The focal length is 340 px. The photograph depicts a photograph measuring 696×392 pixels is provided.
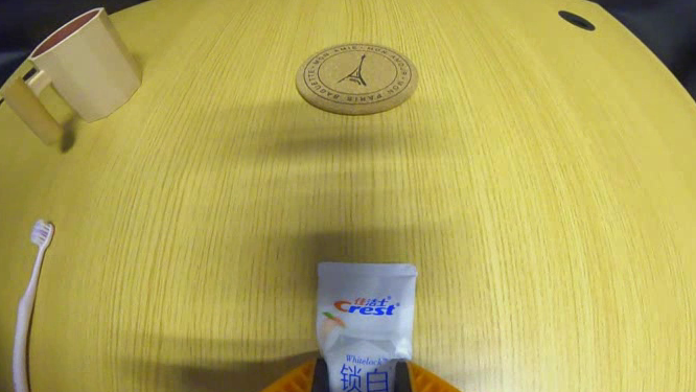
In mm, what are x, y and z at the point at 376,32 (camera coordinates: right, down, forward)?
(26, -180, 290)

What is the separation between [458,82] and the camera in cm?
24.9

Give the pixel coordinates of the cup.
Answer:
(91, 67)

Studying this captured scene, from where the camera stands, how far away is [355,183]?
0.20 meters

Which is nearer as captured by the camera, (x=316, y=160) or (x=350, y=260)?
(x=350, y=260)

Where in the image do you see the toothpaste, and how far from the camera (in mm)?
(366, 307), 132 mm

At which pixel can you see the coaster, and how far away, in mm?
[355, 78], 252 mm

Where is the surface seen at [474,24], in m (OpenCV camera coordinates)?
(0.133, -0.212, 0.299)

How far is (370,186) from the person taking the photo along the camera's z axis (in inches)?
7.90

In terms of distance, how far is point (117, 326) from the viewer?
157 millimetres

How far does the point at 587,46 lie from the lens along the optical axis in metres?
0.29

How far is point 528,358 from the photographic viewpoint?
142 millimetres

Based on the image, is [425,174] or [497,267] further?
[425,174]

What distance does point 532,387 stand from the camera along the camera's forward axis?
0.13 metres

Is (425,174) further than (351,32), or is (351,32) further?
(351,32)

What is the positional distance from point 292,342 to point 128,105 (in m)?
0.28

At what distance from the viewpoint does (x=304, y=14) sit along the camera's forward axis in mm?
318

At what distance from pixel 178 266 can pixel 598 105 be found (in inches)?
14.37

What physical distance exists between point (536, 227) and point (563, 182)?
0.160 ft

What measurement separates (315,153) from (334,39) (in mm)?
154
